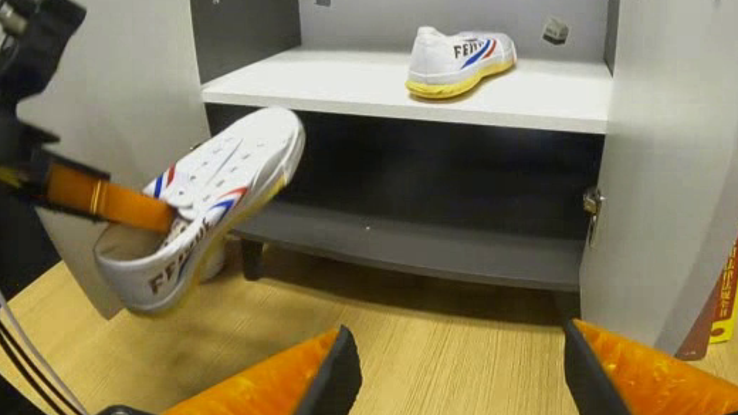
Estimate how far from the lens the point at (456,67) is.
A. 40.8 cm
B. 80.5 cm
A. 40.8 cm
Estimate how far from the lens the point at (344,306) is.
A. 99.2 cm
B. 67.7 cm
B. 67.7 cm
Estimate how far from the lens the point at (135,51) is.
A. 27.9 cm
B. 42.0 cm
B. 42.0 cm
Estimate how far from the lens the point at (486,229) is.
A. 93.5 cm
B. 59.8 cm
B. 59.8 cm
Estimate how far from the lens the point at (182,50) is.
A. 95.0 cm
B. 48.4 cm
B. 48.4 cm
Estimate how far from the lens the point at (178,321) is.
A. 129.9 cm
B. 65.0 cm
B. 65.0 cm
